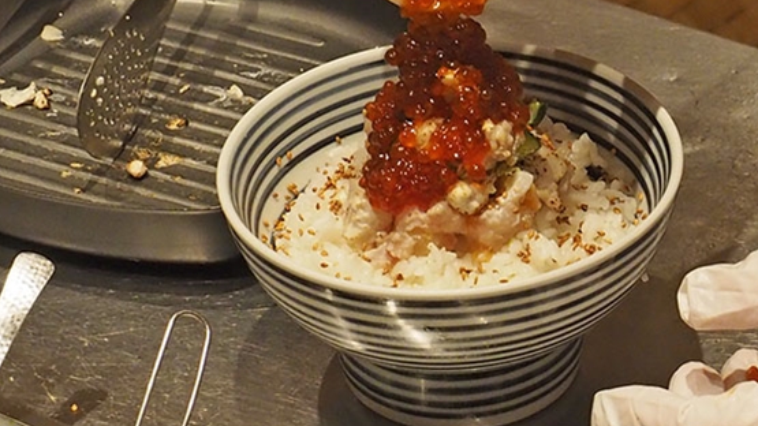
* **true length of the white rice (millimeters):** 137
* **the white rice compared to the metal tray, nearer:** white rice
